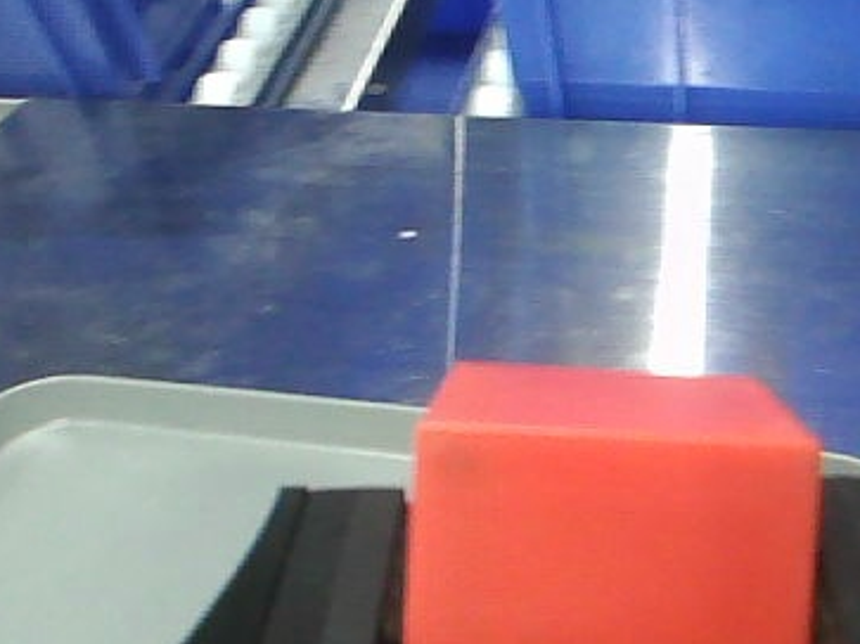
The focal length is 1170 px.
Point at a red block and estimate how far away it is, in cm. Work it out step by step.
Pixel: (614, 522)
Edge pixels: (408, 588), (811, 606)
Apparent span = sqrt((811 - 408)^2 + (606 - 588)^2) = 403 px
Real span: about 3.5 cm
Depth = focal length * real span / apparent span = 1170 * 3.5 / 403 = 10.2 cm
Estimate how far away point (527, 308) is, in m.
0.478
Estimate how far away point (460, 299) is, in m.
0.485
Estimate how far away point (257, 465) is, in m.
0.411
